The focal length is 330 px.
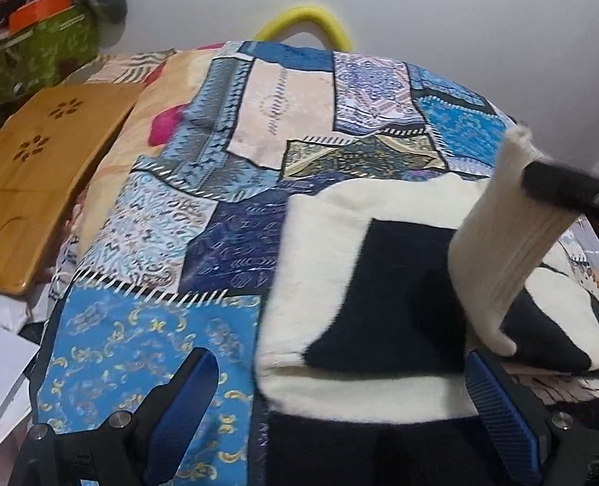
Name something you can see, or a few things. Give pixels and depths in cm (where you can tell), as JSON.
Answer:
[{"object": "yellow tube", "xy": [306, 22], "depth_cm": 119.3}, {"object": "cuff", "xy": [506, 222], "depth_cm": 14.1}, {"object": "patchwork quilt", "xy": [170, 345], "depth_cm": 24.0}, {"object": "wooden lap desk", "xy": [25, 185]}]

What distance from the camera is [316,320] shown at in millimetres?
214

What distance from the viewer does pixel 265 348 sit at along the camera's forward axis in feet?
0.646

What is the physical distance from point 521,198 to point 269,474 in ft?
0.673

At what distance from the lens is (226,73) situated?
553mm

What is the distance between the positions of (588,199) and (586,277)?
485mm

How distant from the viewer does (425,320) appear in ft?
0.712

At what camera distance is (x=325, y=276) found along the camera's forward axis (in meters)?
0.242

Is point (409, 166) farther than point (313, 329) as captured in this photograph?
Yes

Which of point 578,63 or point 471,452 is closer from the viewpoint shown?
point 471,452

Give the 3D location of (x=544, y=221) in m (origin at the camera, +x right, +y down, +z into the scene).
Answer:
(0.112, -0.012, 0.120)

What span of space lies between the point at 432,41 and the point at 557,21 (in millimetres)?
734

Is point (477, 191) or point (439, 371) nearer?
point (439, 371)

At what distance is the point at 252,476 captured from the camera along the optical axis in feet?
0.527

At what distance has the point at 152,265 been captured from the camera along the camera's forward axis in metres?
0.282

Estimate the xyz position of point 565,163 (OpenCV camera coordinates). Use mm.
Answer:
(1807, -599, 1683)

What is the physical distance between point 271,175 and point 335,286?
274 millimetres

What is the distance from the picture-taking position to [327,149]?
0.523 meters
